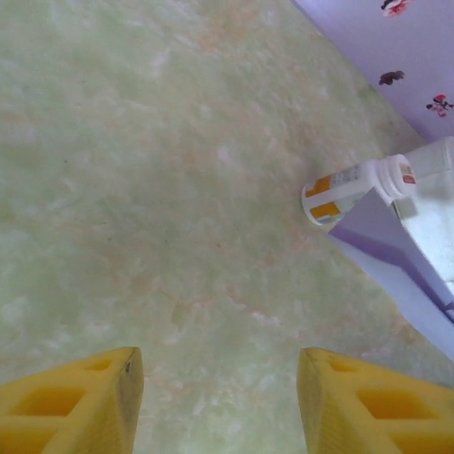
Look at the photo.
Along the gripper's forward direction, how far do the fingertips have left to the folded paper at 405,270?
0.145 meters

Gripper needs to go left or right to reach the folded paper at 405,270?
right

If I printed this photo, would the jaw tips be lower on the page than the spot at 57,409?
no

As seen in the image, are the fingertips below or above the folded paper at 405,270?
below

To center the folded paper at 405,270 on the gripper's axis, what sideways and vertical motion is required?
0.129 meters to the right; 0.080 meters down

